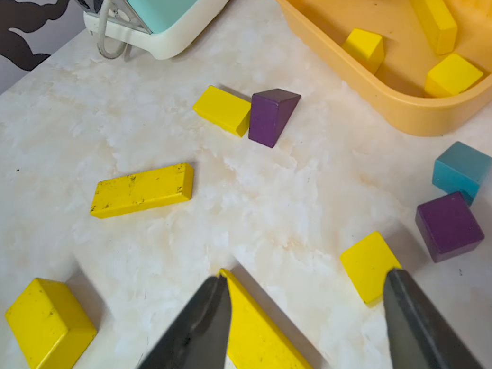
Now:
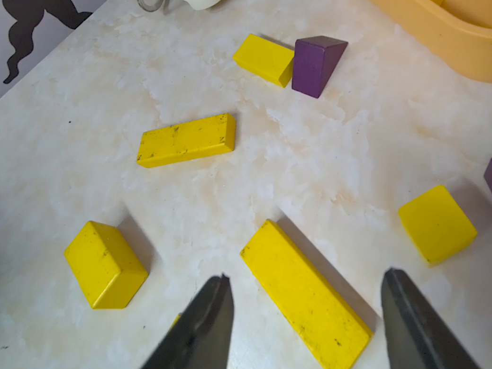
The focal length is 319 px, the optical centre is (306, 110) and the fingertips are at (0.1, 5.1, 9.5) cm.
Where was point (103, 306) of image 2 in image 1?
out of view
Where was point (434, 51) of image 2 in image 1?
[374, 107]
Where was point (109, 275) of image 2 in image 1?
[55, 335]
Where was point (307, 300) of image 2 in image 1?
[257, 347]
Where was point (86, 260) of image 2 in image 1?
[29, 320]
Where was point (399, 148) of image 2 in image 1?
[345, 195]
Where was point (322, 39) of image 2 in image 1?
[277, 93]
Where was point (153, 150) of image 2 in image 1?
[108, 200]
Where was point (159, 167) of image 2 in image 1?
[113, 217]
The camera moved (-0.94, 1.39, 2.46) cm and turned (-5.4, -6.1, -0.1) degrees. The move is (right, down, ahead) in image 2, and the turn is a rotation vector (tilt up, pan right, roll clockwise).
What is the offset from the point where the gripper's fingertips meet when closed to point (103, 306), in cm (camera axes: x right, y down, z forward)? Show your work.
In image 1: out of view, so can't triangulate
Estimated depth ~ 22.5 cm
Right of the camera ~ -14.3 cm
Down from the camera ~ 12.9 cm
Offset = (right, down, depth) - fingertips = (-14.3, 12.9, 22.5) - (0.1, 5.1, 9.5) = (-14.4, 7.8, 13.0) cm
Would closing now pinch that exact spot? no
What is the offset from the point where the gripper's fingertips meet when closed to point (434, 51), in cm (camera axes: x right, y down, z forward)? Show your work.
In image 1: (374, 107)
Lens distortion: small, but non-square pixels can throw off triangulation
Estimated depth ~ 24.1 cm
Right of the camera ~ 9.7 cm
Down from the camera ~ -4.1 cm
Offset = (right, down, depth) - fingertips = (9.7, -4.1, 24.1) - (0.1, 5.1, 9.5) = (9.6, -9.2, 14.6) cm
Would closing now pinch that exact spot? no
